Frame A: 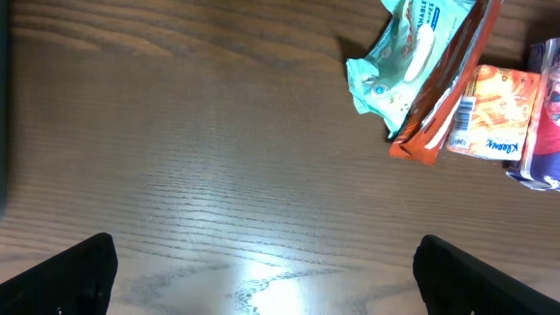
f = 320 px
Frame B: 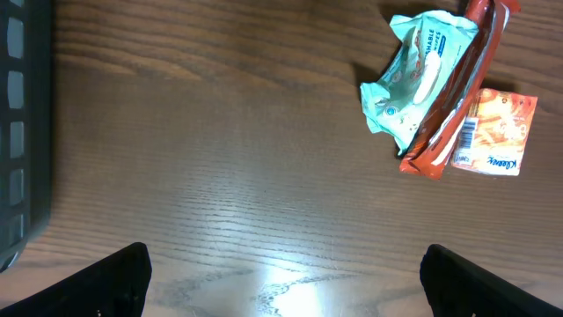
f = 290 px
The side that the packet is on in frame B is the right.
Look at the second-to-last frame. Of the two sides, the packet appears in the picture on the right.
